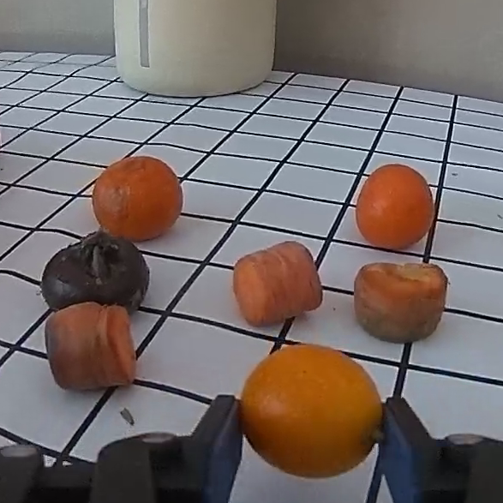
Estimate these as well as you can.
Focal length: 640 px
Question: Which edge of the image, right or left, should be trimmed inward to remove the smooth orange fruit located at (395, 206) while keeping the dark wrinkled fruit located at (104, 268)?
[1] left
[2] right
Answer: [2]

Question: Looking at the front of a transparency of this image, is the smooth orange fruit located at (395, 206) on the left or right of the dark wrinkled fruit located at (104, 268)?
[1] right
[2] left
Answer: [1]

